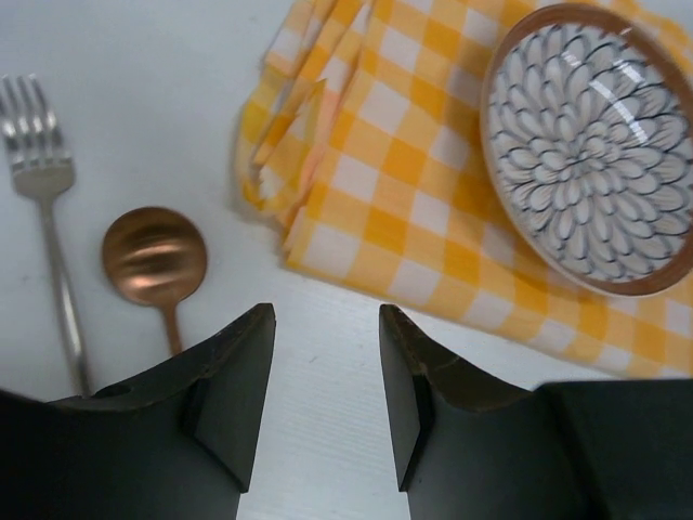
What is the projected distance from the fingertips to the silver fork along the approach direction? [cm] A rough figure will do. ~9 centimeters
Would a move to the left bring the gripper in line with the patterned plate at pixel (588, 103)? No
Measured only along the gripper's pointing direction, how far away from the fingertips is the patterned plate? [cm] A rough figure will do. ~21 centimeters
The silver fork, left of the hand or right of it? Left
So is the copper spoon closer to the fingertips, or the cloth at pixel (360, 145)? The copper spoon
